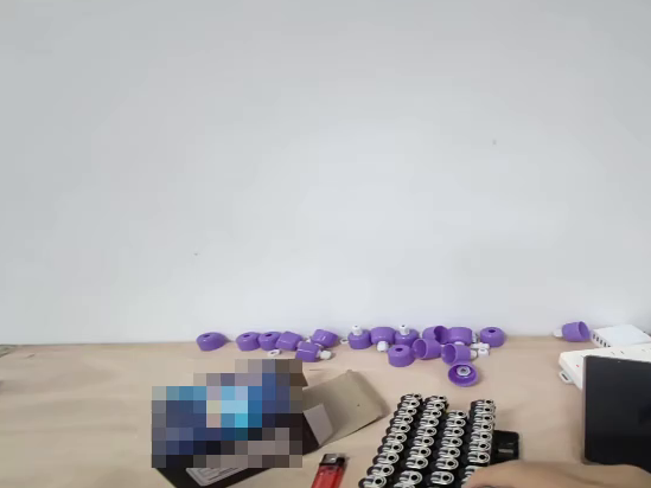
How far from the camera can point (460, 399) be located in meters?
0.387

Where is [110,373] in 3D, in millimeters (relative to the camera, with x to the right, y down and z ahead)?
(-325, 275, 651)

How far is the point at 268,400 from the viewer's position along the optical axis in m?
0.382

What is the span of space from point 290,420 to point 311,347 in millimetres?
195

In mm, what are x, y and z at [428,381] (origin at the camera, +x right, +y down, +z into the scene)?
(132, 242, 445)

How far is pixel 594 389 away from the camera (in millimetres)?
314

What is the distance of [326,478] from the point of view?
12.71 inches

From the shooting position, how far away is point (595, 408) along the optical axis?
0.292 m

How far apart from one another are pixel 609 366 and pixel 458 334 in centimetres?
21.1

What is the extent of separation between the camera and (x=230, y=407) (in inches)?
14.80

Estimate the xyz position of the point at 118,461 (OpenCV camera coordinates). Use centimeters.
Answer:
(-22.3, 31.8, 43.2)

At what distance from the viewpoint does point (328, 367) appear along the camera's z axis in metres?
0.521

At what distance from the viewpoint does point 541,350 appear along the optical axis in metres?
0.454

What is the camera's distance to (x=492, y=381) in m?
0.409
